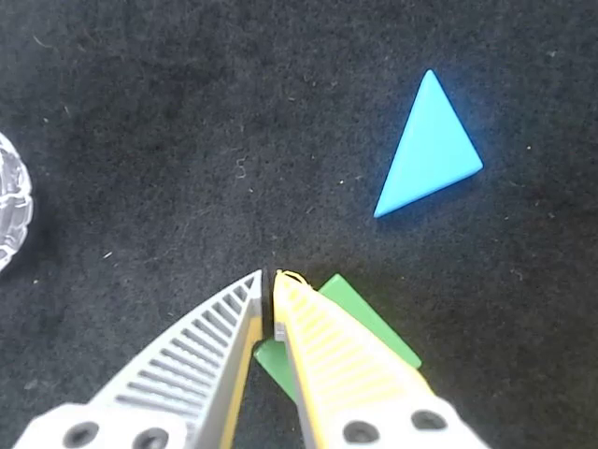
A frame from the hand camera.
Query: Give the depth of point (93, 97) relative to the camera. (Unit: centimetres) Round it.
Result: Close to 14 centimetres.
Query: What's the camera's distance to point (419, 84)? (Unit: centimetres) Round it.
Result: Its depth is about 13 centimetres.
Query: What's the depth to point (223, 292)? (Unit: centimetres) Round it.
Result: Maybe 12 centimetres.
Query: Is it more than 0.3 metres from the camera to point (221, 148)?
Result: No
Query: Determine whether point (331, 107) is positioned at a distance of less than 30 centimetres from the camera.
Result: Yes
